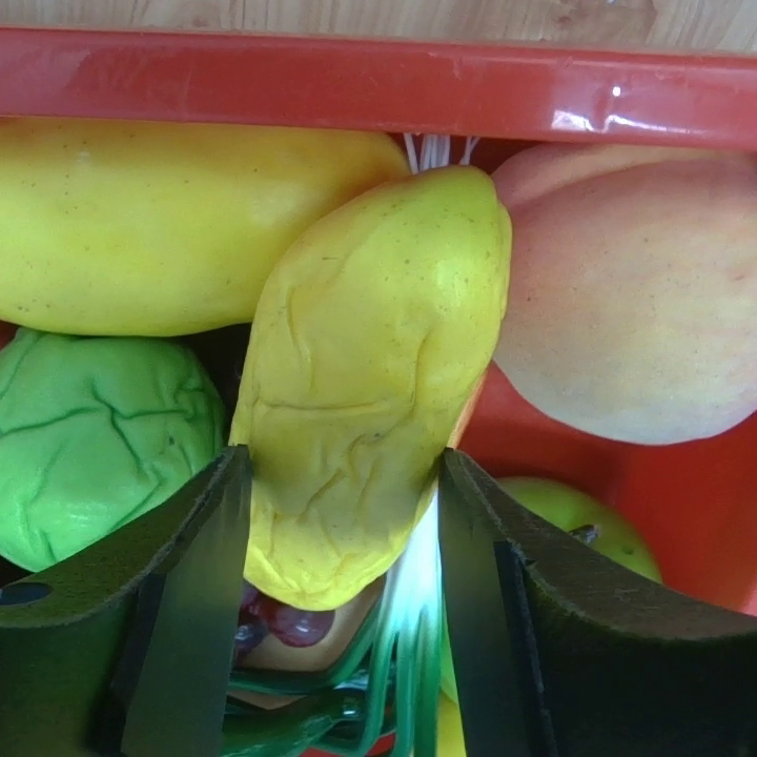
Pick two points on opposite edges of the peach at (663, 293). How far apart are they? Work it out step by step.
Physical size: about 6.0 cm
Endpoints: (663, 160), (663, 443)
Apparent size = 443 - 160 = 283 px
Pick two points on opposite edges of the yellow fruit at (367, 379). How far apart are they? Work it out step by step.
Physical size: about 4.4 cm
Endpoints: (252, 330), (459, 419)
Apparent size = sqrt((459 - 252)^2 + (419 - 330)^2) = 225 px
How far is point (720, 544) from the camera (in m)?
0.184
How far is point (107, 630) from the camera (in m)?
0.062
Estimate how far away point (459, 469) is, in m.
0.131
